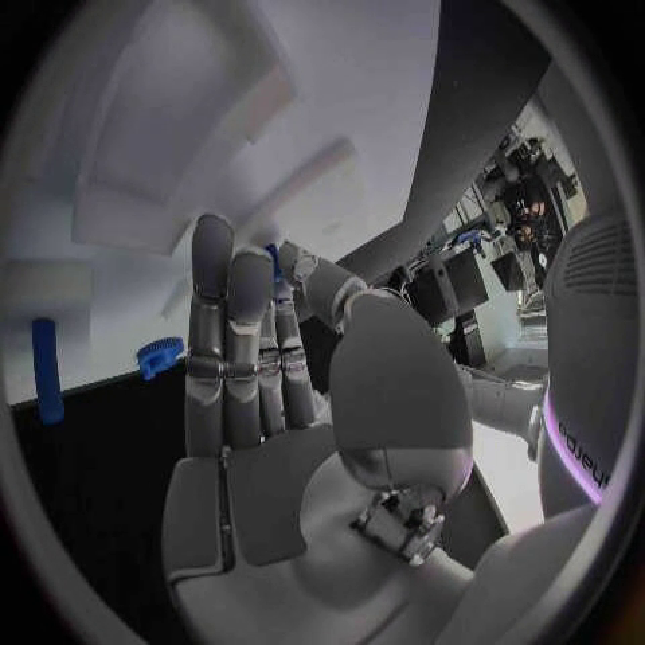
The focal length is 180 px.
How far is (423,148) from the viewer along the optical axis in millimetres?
97

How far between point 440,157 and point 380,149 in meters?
0.079

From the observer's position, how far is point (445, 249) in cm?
98.7

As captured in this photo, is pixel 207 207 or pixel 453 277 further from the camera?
pixel 453 277

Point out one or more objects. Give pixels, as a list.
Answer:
- blue pin (49, 387)

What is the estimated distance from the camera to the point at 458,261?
89.9 cm

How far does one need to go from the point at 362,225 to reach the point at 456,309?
3.665ft

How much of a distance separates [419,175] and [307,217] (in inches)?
4.48

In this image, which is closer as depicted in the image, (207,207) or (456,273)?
(207,207)

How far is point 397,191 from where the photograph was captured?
5.40 inches

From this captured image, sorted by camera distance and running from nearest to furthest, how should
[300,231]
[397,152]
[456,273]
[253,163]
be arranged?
[253,163], [397,152], [300,231], [456,273]

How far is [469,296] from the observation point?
0.878 metres

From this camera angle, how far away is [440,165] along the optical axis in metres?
0.122

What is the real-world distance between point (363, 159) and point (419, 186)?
10.1 centimetres

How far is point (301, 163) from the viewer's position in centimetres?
7.5

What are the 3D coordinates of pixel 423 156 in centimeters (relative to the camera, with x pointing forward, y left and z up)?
(10.6, -8.4, 10.5)

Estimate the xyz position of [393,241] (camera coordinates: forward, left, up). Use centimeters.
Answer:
(28.4, -13.0, 11.2)

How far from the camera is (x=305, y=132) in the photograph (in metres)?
0.061
